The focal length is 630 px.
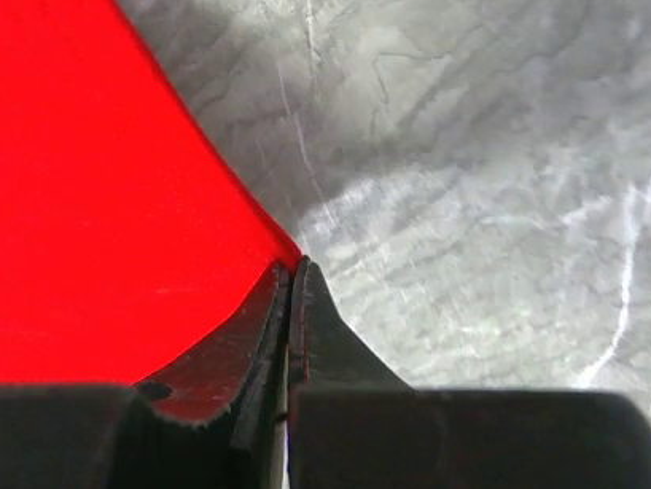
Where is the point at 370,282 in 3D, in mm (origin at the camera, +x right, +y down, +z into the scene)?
(13, 11, 192)

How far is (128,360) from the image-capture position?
216 mm

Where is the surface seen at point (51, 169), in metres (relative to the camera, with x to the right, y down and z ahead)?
(-0.079, -0.022, 0.177)

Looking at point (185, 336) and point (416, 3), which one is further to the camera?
point (185, 336)

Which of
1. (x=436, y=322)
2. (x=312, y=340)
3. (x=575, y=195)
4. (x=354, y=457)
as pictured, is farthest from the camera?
(x=436, y=322)

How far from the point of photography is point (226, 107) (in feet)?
0.54

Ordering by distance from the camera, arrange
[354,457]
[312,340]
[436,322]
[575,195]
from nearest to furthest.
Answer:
[354,457]
[312,340]
[575,195]
[436,322]

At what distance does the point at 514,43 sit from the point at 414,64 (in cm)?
2.4

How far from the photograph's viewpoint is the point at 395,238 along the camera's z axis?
181 mm

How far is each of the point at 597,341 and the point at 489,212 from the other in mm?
58

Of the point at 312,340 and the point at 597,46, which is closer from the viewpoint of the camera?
the point at 312,340

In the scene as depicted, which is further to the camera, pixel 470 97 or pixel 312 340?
pixel 470 97

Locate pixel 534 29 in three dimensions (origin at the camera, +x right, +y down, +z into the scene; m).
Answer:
(0.049, -0.051, 0.144)

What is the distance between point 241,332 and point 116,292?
11.2cm

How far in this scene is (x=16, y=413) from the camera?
3.4cm

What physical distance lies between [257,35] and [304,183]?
43 mm

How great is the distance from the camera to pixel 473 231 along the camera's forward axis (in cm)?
17.7

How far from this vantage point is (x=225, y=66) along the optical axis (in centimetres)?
15.8

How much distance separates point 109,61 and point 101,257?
63 mm

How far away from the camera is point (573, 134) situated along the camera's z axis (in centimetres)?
15.8

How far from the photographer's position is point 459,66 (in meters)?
0.15

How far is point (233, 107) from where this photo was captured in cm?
16.5

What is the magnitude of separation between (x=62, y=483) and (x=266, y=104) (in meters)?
0.14
